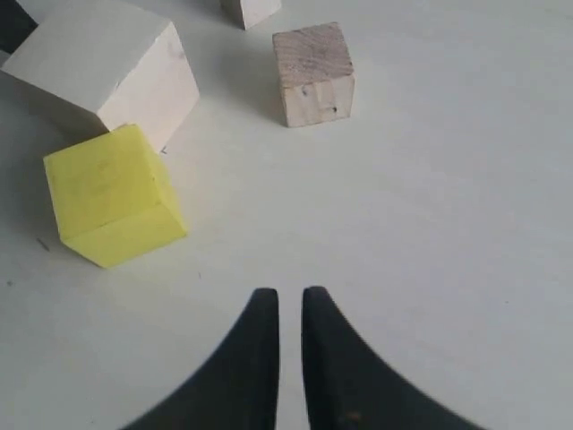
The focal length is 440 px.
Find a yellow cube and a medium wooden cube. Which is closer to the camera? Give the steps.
Yellow cube: at (112, 193), depth ≈ 25.7 cm
Medium wooden cube: at (313, 72), depth ≈ 30.0 cm
Compare the depths: 25.7 < 30.0
Closer to the camera: yellow cube
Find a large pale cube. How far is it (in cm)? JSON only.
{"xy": [107, 67], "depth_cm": 27.0}
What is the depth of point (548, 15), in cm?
37.5
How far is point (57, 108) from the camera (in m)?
0.288
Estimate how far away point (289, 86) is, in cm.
29.6
